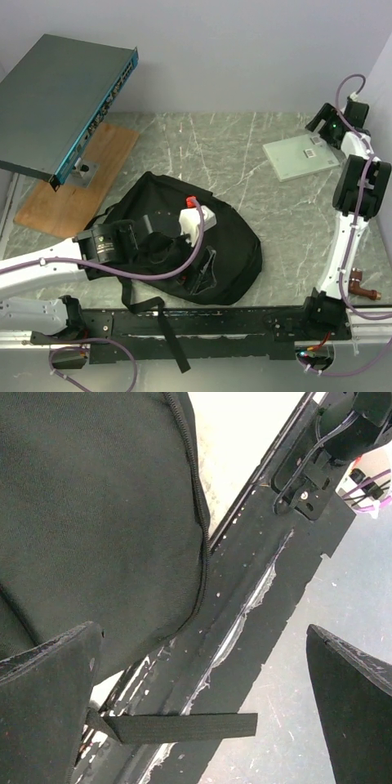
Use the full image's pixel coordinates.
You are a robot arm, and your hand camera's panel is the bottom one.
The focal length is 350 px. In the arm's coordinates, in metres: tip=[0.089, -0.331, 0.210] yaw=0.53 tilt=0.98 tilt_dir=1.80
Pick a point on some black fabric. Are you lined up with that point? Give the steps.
Black fabric: pixel (19, 514)
Where the gripper would land if lowered straight down: (140, 616)
Gap right in the picture ≈ -0.085 m
Gap up in the picture ≈ 0.072 m
Picture right, in the arm's axes = (cos(yaw), sin(yaw)) = (cos(0.53), sin(0.53)) = (0.863, 0.506)
Picture up, in the arm's axes = (-sin(yaw), cos(yaw)) = (-0.506, 0.863)
Move = gap right · picture right + gap up · picture up = -0.085 · (0.863, 0.506) + 0.072 · (-0.506, 0.863) = (-0.110, 0.019) m
New position = tip + move = (0.089, -0.331) + (-0.110, 0.019) = (-0.021, -0.312) m
Length of the move = √((-0.110)² + 0.019²) = 0.112 m
Lined up (within 0.02 m)? 0.112 ≥ 0.02, so no
